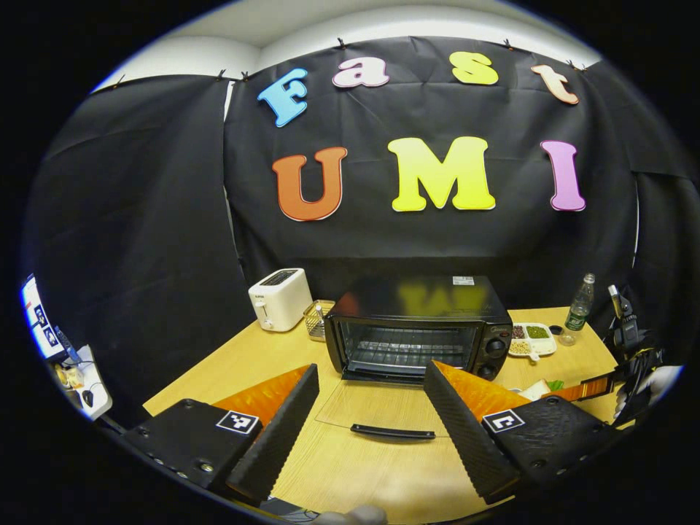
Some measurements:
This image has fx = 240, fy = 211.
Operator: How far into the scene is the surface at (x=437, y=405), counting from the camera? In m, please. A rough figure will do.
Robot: It's roughly 0.10 metres from the lens.
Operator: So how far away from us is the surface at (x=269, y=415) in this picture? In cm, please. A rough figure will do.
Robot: Close to 8 centimetres.
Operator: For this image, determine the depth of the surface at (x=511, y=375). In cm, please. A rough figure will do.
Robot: Estimated at 34 centimetres.
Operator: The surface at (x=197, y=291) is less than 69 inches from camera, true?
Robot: yes
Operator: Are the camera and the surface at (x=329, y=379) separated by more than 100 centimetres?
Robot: no
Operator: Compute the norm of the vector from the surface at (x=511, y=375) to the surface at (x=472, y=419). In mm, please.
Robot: roughly 437 millimetres
